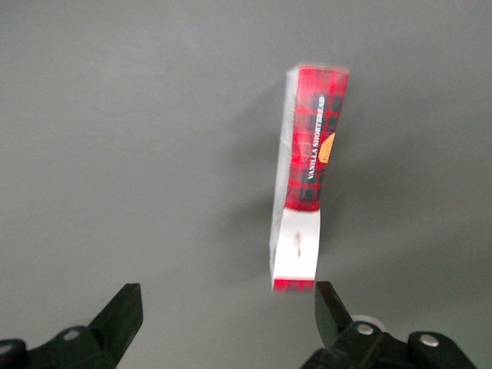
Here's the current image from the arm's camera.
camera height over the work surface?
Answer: 34.9 cm
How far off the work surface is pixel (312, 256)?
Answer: 9.9 cm
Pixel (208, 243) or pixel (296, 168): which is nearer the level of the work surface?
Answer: pixel (208, 243)
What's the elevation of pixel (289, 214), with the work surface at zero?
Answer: 10.1 cm
